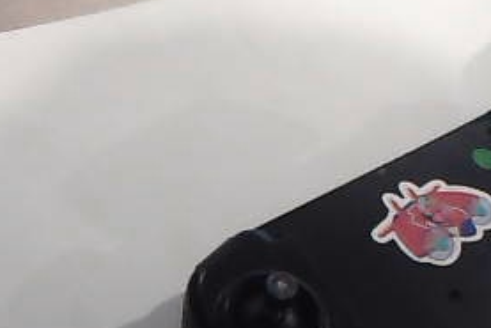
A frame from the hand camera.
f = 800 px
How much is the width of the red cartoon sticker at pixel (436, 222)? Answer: Probably around 0.036 m.
